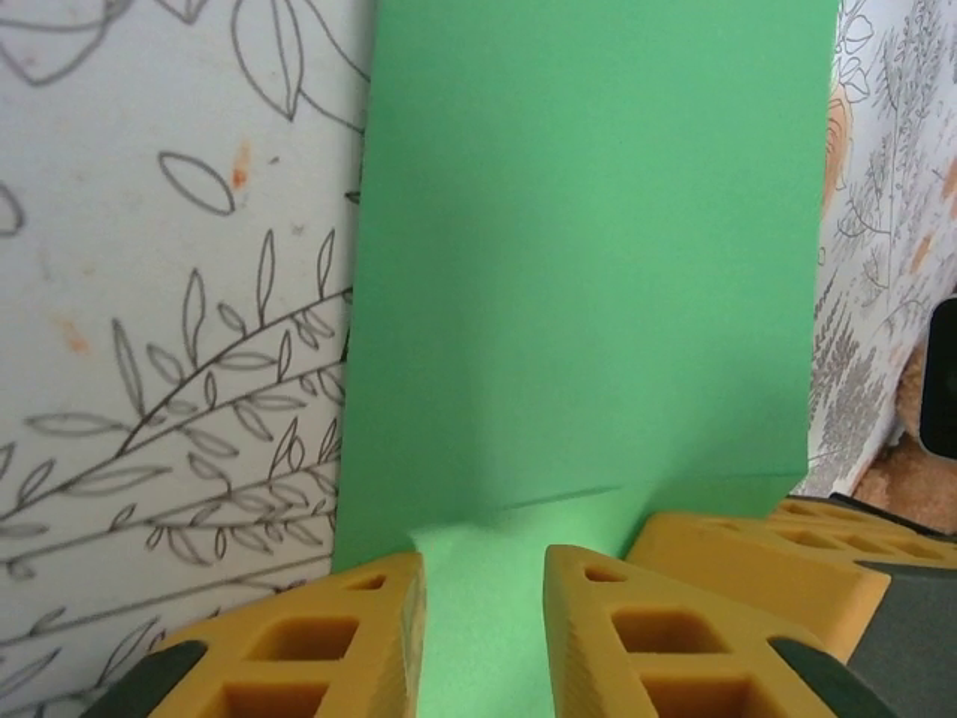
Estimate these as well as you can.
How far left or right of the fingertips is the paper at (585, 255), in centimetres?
1.5 cm to the right

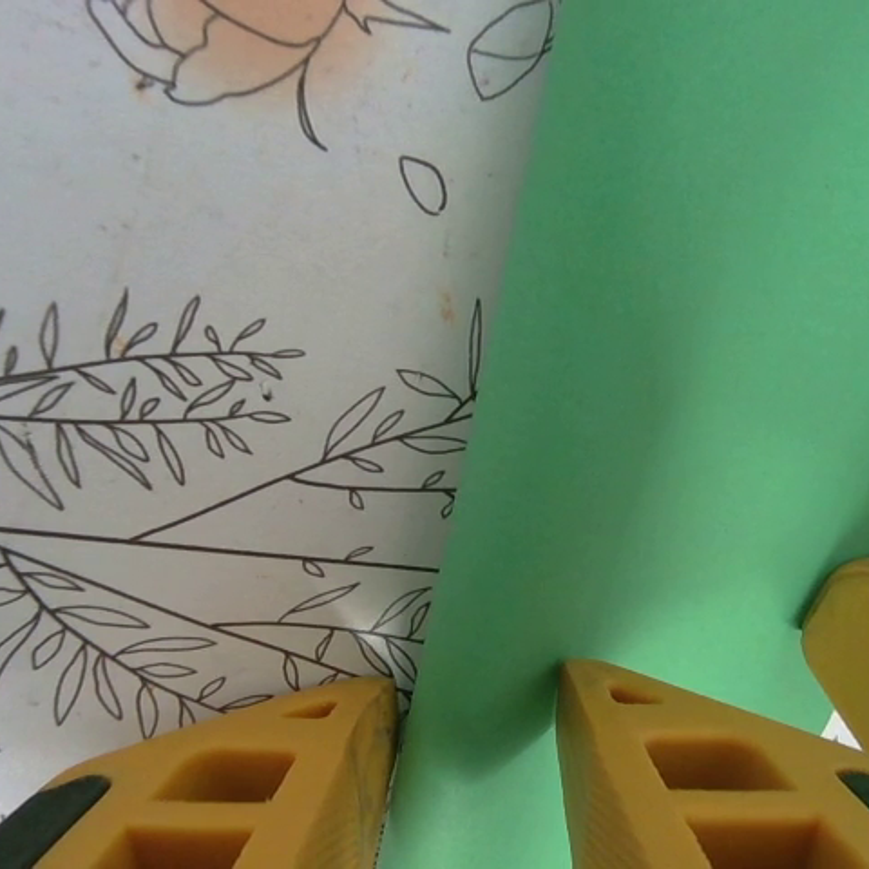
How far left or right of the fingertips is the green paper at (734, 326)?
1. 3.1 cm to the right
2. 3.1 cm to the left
1. 3.1 cm to the right

